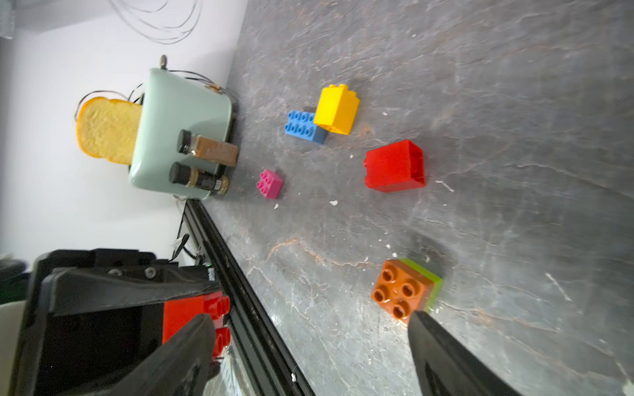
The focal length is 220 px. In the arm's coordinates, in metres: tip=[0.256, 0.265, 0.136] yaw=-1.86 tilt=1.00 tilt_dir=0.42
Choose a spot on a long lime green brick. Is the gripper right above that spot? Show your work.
Long lime green brick: at (428, 274)
Going straight down, the gripper lands at: (401, 297)
Offset right in the picture ≈ 0.010 m
Offset up in the picture ≈ 0.013 m
Picture right, in the arm's axes = (cos(yaw), sin(yaw)) = (cos(-1.86), sin(-1.86)) = (-0.285, -0.958)
Picture up, in the arm's axes = (-sin(yaw), cos(yaw)) = (0.958, -0.285)
Move = offset right · picture right + offset up · picture up = 0.010 · (-0.285, -0.958) + 0.013 · (0.958, -0.285) = (0.010, -0.013) m
Target = tip + move = (0.256, 0.265) + (0.010, -0.013) = (0.266, 0.252) m
Distance to move = √(0.010² + (-0.013)²) = 0.016 m
Lined up (within 0.02 m)? 0.016 < 0.02, so yes
